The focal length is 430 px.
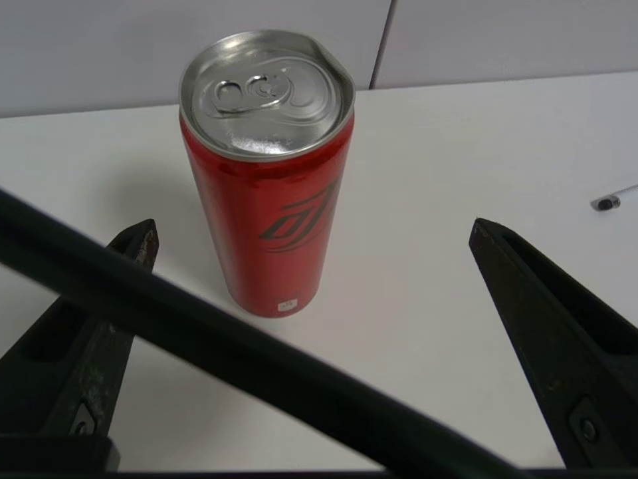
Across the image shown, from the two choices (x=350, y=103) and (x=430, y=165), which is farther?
(x=430, y=165)

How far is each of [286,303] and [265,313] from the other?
0.77 inches

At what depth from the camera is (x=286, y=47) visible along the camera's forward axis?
5.64 inches

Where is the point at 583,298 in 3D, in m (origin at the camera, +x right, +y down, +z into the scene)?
(0.055, 0.012, 0.094)

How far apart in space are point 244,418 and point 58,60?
26.0 centimetres

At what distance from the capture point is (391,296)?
26.4 centimetres

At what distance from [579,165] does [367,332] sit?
20.9cm

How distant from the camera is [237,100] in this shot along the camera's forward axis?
132 mm

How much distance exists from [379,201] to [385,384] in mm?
121

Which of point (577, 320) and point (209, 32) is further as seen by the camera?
point (209, 32)

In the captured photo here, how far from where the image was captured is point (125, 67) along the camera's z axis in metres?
0.288

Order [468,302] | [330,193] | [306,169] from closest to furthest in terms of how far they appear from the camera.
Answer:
1. [306,169]
2. [330,193]
3. [468,302]

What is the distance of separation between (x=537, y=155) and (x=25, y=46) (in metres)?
0.363

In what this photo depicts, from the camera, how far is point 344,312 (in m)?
0.257

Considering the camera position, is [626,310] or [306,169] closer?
[306,169]

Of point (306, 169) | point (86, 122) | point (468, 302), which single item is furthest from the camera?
point (86, 122)

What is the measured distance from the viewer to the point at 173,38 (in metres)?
0.275

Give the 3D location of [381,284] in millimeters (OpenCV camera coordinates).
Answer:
(38, 28, 268)

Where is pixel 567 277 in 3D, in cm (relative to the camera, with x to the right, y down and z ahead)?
(5.4, 0.8, 9.8)

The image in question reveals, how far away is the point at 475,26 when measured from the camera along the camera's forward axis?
0.315m

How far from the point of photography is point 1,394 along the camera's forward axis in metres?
0.062

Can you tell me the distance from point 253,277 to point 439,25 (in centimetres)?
23.0

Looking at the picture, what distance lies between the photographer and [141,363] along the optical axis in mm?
229
